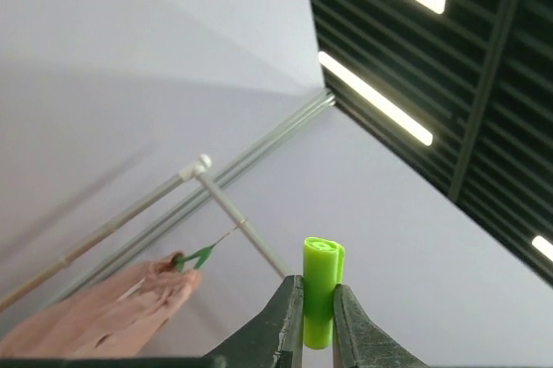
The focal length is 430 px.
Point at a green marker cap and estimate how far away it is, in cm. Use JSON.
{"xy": [324, 252], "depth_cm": 13.4}
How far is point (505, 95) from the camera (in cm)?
214.5
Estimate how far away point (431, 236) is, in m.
0.90
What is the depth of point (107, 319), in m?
0.58
